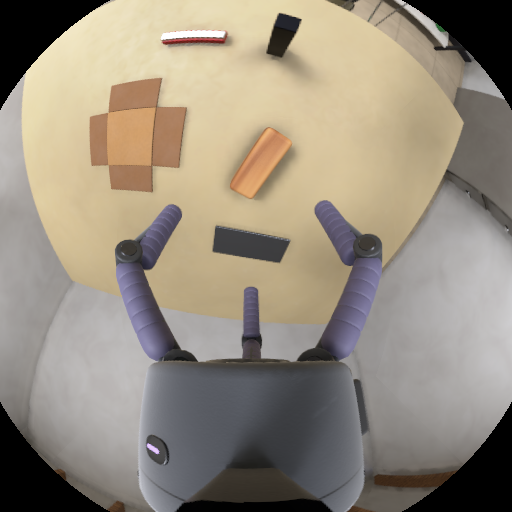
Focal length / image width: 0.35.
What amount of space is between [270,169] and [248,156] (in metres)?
0.043

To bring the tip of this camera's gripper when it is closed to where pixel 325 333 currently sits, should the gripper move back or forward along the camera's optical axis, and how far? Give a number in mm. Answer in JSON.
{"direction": "back", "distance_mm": 73}

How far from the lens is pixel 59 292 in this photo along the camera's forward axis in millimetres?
1214

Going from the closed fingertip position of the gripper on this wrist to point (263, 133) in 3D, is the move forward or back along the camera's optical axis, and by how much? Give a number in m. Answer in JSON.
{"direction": "forward", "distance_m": 0.104}

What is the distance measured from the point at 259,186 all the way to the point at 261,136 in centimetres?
8.8

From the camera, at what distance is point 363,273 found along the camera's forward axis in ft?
0.199

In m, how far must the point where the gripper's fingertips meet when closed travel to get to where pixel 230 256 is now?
0.332

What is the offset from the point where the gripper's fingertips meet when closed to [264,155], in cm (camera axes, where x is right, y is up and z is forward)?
(1.9, 15.1, 12.4)

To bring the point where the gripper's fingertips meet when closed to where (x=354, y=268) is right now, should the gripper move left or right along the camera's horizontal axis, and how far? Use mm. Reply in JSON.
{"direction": "right", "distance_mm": 46}

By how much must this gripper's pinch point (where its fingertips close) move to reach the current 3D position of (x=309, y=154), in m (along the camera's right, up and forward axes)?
(0.105, 0.180, 0.155)

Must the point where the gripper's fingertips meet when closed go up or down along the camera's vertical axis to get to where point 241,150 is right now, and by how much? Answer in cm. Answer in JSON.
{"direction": "up", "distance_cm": 18.0}

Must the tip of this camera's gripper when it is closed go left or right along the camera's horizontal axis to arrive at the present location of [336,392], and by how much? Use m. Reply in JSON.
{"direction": "right", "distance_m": 0.025}

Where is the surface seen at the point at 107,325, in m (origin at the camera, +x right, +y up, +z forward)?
(-1.653, -0.774, 1.381)

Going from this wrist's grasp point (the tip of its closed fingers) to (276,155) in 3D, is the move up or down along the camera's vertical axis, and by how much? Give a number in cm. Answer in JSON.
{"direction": "up", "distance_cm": 15.2}

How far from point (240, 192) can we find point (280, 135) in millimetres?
121

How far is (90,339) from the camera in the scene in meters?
1.175

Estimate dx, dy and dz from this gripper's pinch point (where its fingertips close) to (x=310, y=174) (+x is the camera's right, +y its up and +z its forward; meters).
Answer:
(0.112, 0.150, 0.183)

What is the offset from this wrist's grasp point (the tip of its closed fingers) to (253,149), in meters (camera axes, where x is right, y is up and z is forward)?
(0.001, 0.160, 0.120)

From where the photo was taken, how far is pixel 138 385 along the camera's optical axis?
3.598 ft

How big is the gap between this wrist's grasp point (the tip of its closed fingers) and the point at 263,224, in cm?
27.1
